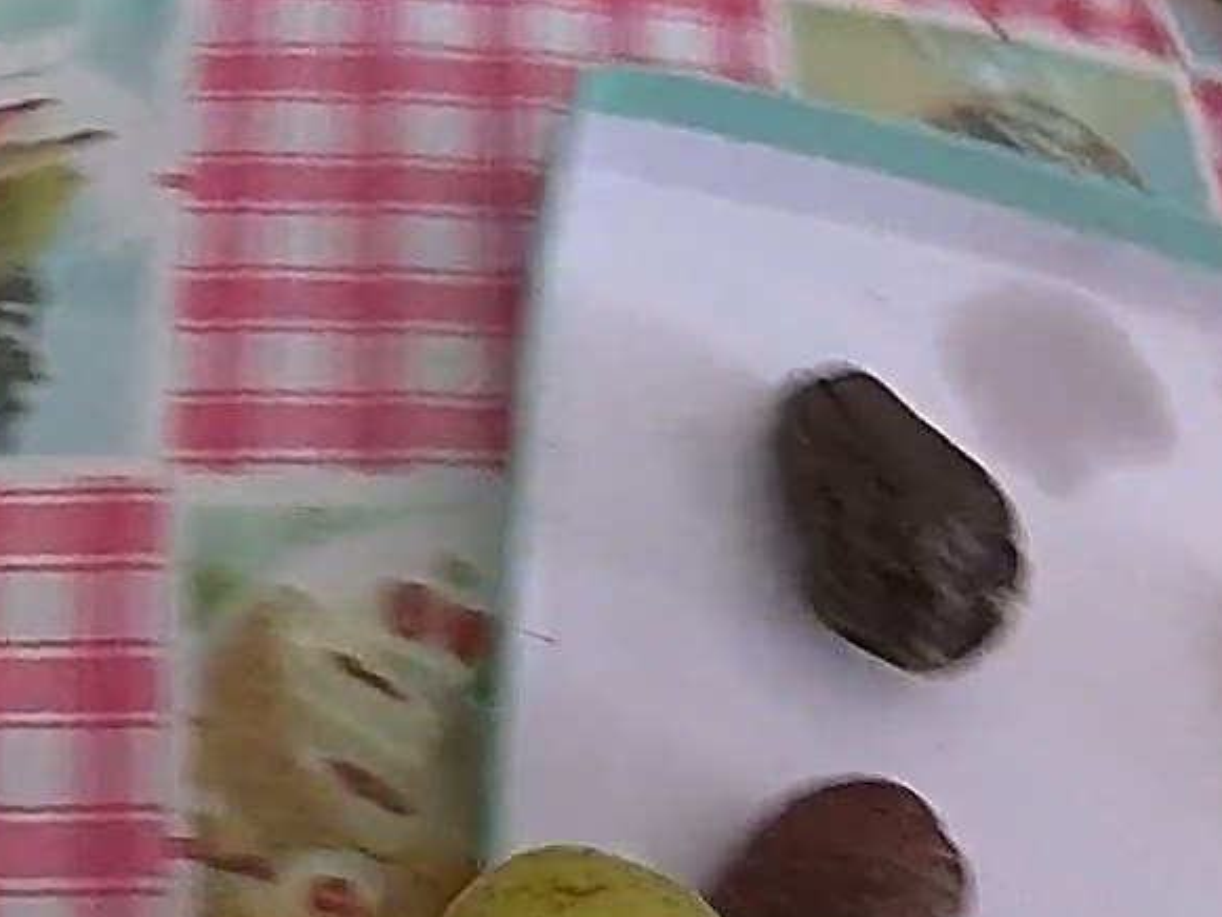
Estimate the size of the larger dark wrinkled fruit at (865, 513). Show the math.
Actual size ≈ 5.1 cm
Edges: (774, 437), (1000, 626)
Size in the image = √((1000 − 774)² + (626 − 437)²) = 295 px
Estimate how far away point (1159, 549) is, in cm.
25.1
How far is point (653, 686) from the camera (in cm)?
21.6
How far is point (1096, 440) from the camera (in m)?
0.255
